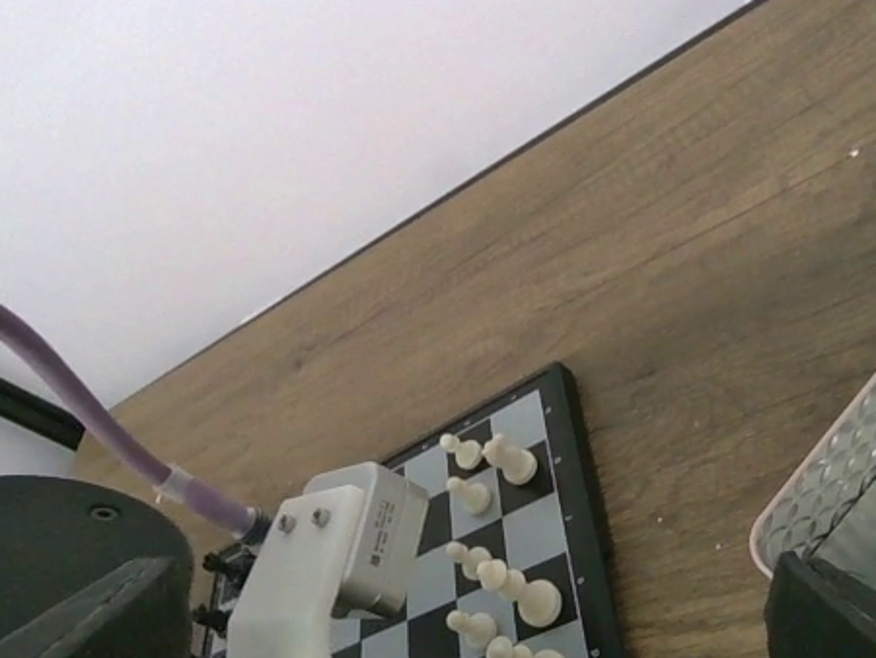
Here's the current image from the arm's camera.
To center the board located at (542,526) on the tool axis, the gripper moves 3.3 centimetres to the right and 16.3 centimetres down.
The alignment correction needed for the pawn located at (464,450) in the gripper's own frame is 0.5 centimetres to the left and 15.9 centimetres down.
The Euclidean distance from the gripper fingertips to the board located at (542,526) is 27.1 centimetres.
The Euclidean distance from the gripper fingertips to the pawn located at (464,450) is 31.4 centimetres.
